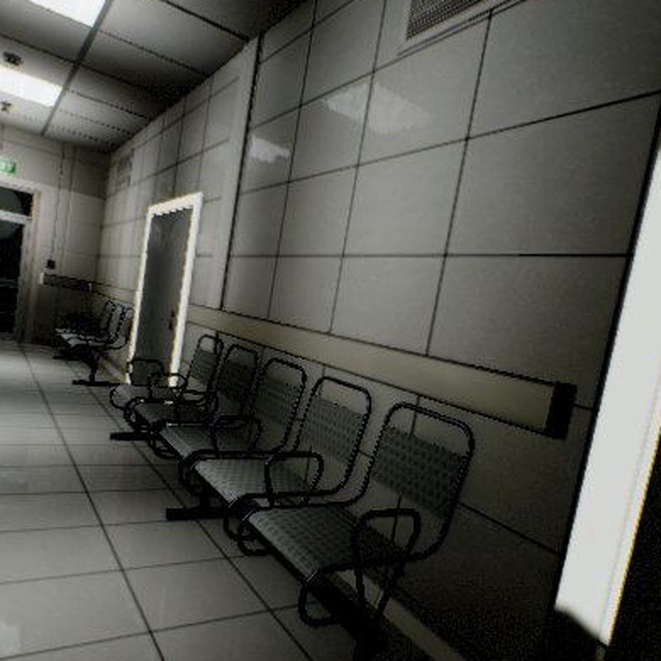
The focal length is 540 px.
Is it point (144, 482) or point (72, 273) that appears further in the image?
point (72, 273)

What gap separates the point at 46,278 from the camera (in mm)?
9258

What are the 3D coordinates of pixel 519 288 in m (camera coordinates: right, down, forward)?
(0.70, -0.15, 2.00)

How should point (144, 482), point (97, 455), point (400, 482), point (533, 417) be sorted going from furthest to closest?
point (97, 455)
point (144, 482)
point (400, 482)
point (533, 417)

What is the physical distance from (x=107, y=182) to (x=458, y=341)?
877 centimetres

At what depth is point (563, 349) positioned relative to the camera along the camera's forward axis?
1804mm

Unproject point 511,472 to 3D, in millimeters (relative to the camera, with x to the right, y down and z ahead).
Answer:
(659, 518, 1901)

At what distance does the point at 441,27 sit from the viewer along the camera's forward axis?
2572 mm

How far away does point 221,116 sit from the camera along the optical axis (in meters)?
5.03

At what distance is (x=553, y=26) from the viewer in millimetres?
2057

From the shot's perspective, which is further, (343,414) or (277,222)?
(277,222)

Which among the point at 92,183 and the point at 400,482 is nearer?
the point at 400,482

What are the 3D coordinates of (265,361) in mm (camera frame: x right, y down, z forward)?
(-433, 229, 3698)

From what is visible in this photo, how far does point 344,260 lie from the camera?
3.03 m

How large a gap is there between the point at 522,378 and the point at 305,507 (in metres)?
1.04

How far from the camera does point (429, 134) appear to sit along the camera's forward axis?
256 centimetres

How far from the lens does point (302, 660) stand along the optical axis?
1922mm

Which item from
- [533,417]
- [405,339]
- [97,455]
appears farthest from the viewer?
[97,455]

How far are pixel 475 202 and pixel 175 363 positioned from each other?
12.1ft

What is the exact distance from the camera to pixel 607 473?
5.16 ft

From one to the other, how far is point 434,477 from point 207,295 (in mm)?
3199

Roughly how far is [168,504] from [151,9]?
11.8 ft

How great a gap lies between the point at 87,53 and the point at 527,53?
15.4 ft
